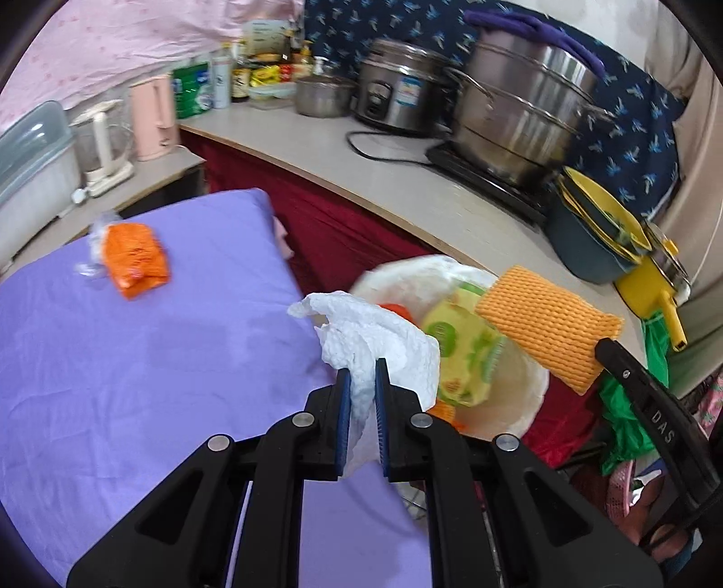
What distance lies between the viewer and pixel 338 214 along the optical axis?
52.4 centimetres

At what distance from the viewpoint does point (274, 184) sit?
0.600 metres

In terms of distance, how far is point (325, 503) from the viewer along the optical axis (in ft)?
0.612

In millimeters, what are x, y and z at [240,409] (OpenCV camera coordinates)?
(-113, 107, 224)

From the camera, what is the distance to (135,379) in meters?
0.207

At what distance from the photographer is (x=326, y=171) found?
0.446 metres

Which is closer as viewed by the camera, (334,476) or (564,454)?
(334,476)

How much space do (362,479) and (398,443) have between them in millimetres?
185

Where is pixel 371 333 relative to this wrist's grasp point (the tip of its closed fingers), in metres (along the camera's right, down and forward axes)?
(0.004, -0.015, 0.004)

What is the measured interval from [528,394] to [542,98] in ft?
1.587

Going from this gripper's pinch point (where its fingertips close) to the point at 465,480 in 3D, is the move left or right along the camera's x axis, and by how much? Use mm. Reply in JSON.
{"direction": "right", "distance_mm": 24}

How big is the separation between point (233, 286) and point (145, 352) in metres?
0.135

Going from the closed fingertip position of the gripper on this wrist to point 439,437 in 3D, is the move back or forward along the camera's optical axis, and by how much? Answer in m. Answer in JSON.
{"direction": "back", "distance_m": 0.064}

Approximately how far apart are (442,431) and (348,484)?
0.615 ft

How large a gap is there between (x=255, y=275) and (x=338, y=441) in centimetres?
28.9

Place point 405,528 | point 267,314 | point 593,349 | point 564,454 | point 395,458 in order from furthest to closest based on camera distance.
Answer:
point 564,454, point 267,314, point 405,528, point 593,349, point 395,458

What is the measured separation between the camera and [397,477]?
6.3 cm

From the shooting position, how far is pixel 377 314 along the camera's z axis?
0.142 meters

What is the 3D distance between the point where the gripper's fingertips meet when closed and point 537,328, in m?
0.150

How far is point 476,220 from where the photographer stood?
43.2 cm

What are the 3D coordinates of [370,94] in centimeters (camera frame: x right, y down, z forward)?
(2.0, -49.4, 56.4)

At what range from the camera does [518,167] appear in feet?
1.419

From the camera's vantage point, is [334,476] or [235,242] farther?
[235,242]

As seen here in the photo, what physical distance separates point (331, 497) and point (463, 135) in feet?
1.999

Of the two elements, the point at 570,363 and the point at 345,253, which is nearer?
the point at 570,363

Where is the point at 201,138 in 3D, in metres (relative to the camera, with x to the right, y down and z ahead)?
(-0.464, -0.445, 0.610)

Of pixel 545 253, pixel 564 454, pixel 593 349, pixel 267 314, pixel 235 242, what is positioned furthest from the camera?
pixel 564 454
